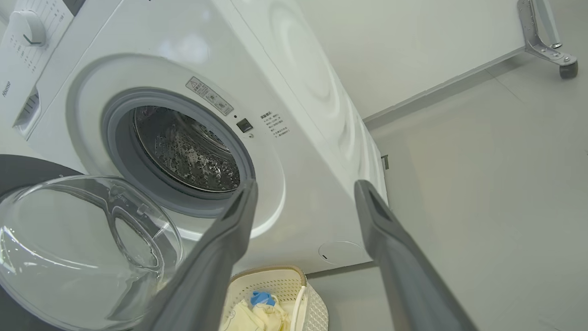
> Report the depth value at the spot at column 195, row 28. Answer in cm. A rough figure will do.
The depth of the spot at column 195, row 28 is 35 centimetres.
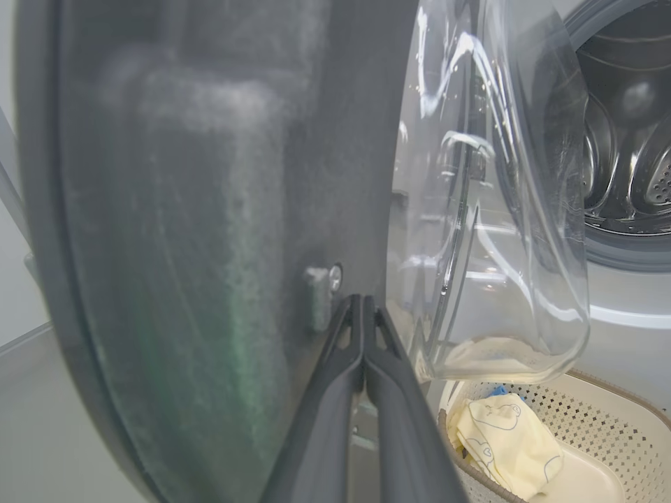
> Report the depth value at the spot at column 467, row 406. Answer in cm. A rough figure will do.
The depth of the spot at column 467, row 406 is 44 centimetres.
